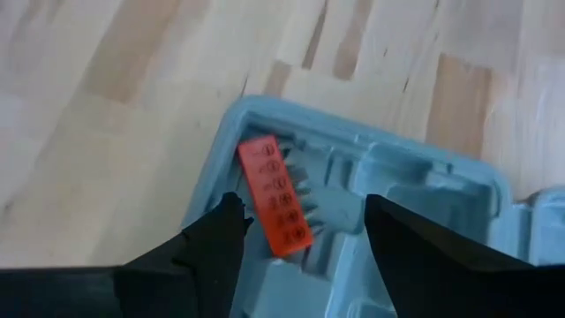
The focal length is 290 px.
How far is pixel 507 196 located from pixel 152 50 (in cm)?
17.9

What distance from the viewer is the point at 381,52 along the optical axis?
0.158m

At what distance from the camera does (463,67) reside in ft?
0.519

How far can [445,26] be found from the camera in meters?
0.163

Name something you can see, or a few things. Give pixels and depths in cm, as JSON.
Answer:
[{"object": "orange bit strip", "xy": [275, 196], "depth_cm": 12.3}]

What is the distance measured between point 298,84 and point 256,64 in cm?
2.5

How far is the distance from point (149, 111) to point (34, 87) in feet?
0.195

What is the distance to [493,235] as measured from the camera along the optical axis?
0.111 metres

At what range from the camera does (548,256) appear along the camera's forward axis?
12.5 cm

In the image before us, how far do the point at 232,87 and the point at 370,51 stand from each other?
78mm

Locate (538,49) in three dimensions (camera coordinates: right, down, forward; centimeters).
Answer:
(14.7, -6.4, 16.3)

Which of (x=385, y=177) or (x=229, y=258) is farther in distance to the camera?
(x=385, y=177)

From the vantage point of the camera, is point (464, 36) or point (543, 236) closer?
point (543, 236)

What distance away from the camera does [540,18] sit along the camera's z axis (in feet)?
0.552

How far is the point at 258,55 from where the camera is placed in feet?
0.504

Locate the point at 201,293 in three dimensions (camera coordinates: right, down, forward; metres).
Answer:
(-0.018, 0.029, 0.062)

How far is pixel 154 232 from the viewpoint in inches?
5.13

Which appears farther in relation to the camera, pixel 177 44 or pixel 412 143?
pixel 177 44
